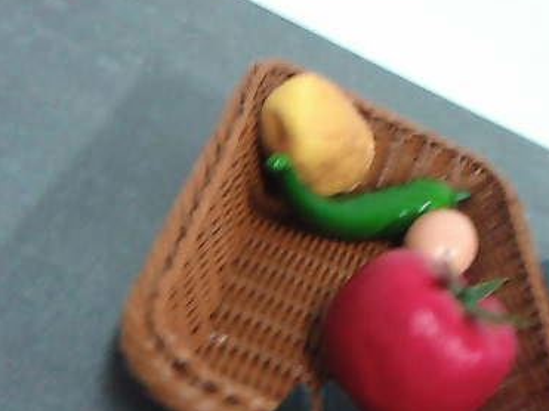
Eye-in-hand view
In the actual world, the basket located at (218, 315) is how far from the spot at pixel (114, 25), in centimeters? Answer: 30.3
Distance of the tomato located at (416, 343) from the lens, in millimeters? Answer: 260
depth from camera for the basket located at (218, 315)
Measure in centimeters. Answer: 31.5
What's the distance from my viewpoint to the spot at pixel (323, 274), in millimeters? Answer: 375
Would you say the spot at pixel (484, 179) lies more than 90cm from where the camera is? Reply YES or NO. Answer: NO.
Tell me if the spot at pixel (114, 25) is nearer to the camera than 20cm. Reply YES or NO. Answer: NO.
